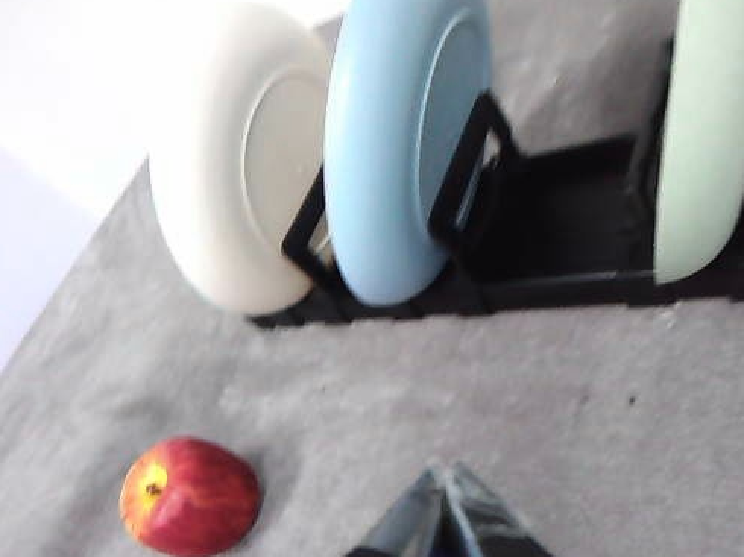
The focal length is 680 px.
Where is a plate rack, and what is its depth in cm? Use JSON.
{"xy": [586, 217], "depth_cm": 40.7}
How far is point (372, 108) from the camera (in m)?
0.287
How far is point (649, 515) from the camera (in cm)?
29.4
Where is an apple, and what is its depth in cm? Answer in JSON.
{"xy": [190, 497], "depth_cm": 38.9}
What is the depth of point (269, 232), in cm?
42.5
